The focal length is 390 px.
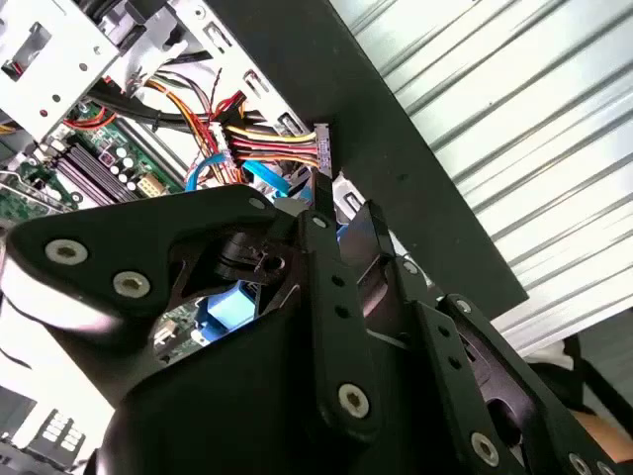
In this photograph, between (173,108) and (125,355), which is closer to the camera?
(125,355)

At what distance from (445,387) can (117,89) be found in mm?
277

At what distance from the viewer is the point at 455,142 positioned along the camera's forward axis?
349mm

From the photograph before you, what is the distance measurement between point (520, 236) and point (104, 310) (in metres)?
0.41

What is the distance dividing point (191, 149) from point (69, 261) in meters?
0.29

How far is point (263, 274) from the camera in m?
0.11

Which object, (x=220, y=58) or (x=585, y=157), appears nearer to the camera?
(x=220, y=58)

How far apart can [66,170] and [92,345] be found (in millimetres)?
328

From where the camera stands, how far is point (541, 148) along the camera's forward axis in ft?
1.15

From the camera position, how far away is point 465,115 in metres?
0.34

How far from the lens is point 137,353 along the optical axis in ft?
0.23

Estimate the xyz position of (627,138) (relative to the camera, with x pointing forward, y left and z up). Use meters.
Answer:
(0.343, -0.277, 0.086)

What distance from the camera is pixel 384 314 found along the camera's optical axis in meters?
0.11

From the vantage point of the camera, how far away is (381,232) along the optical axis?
0.14 metres

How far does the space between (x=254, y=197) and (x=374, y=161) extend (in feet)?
0.25

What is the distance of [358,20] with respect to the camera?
301 millimetres

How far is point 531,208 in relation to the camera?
14.94 inches

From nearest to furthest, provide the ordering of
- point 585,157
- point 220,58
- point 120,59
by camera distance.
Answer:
point 220,58
point 120,59
point 585,157

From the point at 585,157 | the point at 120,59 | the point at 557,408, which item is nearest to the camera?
the point at 557,408

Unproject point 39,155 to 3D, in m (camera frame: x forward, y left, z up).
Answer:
(0.315, 0.225, 0.065)

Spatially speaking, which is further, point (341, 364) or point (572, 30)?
point (572, 30)

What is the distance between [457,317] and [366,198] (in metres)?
0.08

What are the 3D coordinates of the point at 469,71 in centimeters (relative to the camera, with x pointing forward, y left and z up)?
(31.9, -12.7, 13.4)
